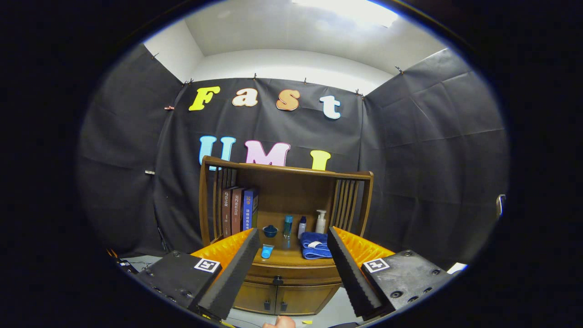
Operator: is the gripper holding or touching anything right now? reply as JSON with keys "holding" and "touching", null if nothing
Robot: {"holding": null, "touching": null}
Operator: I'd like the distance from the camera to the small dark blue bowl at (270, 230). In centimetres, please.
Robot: 65.0 centimeters
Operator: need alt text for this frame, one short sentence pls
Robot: Fisheye view of a gripper facing a wooden cabinet with books, bottles and a blue cloth, with colourful letters on a black backdrop behind it.
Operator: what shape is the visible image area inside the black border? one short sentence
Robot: It's roughly circular, cut off at the top and bottom of the frame.
